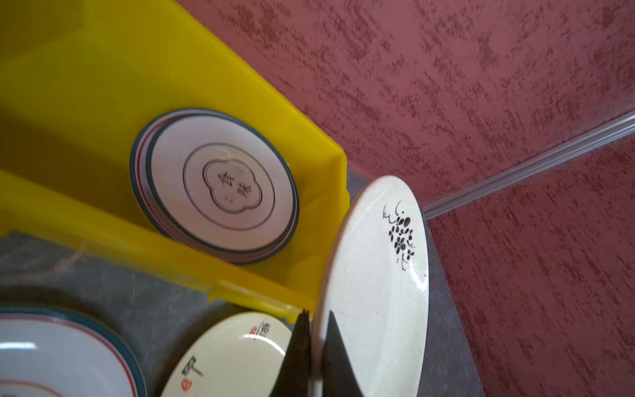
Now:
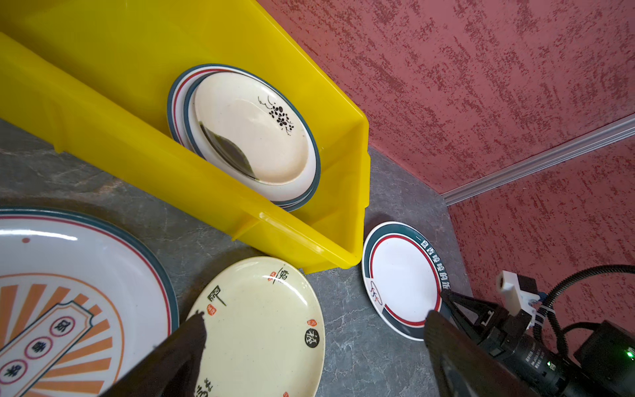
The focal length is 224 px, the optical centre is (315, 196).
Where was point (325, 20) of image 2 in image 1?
[299, 57]
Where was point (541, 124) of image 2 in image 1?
[508, 143]
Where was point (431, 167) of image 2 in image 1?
[410, 185]
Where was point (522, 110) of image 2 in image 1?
[490, 132]
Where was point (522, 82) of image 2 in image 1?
[488, 108]
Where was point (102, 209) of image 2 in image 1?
[57, 290]
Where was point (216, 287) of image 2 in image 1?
[191, 358]
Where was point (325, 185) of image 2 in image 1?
[304, 222]
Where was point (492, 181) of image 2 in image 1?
[467, 195]
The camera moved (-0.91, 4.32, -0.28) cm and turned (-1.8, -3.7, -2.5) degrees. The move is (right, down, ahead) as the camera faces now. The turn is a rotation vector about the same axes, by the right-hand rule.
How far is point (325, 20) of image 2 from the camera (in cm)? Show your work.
Same point in image 1: (299, 57)
Lens distortion: small, but non-square pixels can throw off triangulation
Depth ≈ 36.4 cm
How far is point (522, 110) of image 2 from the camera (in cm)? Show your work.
Same point in image 1: (490, 132)
Lens distortion: small
Without the rotation = (490, 132) rotated by (1.8, 3.7, 2.5) degrees = (519, 129)
Disparity in y = 129 − 110 = 19 px
Pixels from centre = 129 − 196 = -67 px
Depth = (focal length × move down − pixels from centre × move ahead) ÷ disparity = (224 × 4.32 − (-67) × (-0.28)) ÷ 19 = (967.68 − 18.76) ÷ 19 = 948.92 ÷ 19 = 49.9 cm
